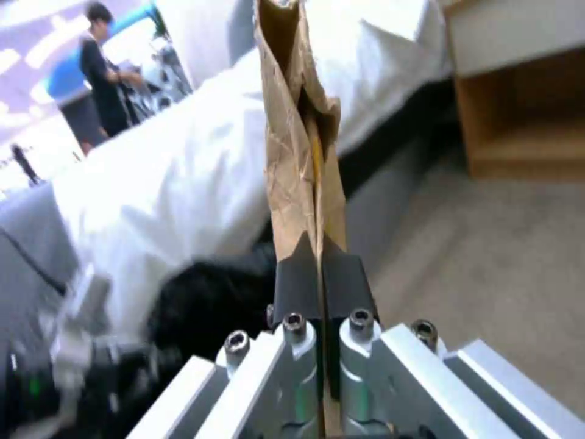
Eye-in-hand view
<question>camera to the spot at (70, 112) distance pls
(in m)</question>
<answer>It's about 3.683 m away.</answer>
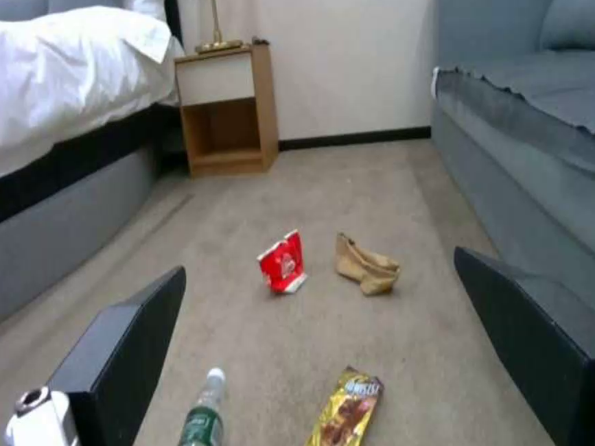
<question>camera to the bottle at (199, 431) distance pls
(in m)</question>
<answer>It's about 0.458 m away.</answer>
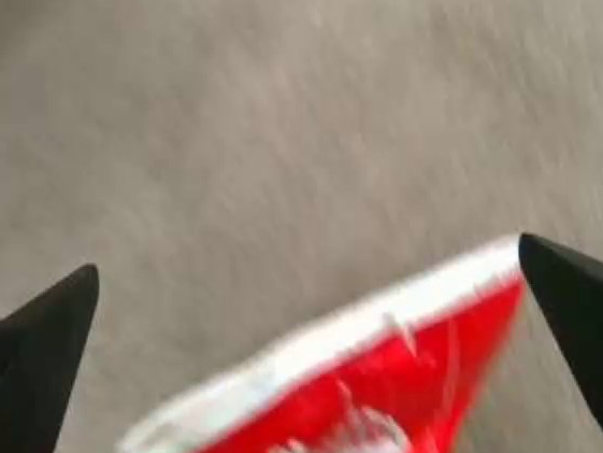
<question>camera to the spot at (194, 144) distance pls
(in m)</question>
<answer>It's about 0.330 m away.</answer>
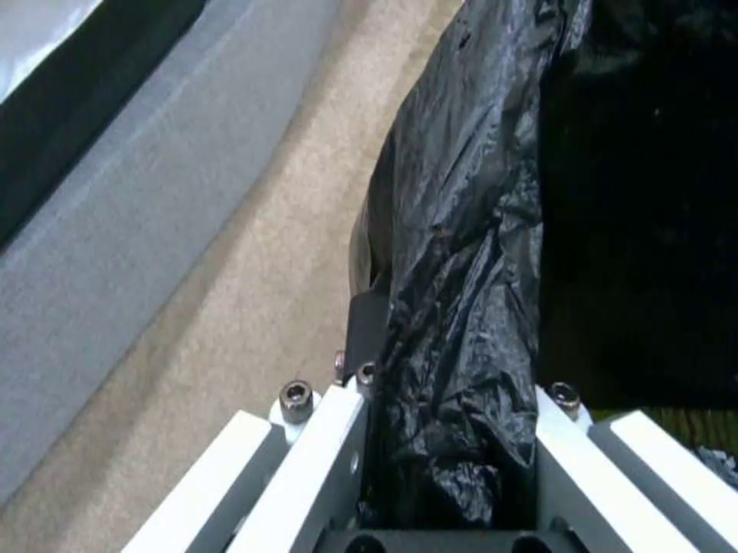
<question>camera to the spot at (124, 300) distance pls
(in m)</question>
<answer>It's about 0.407 m away.</answer>
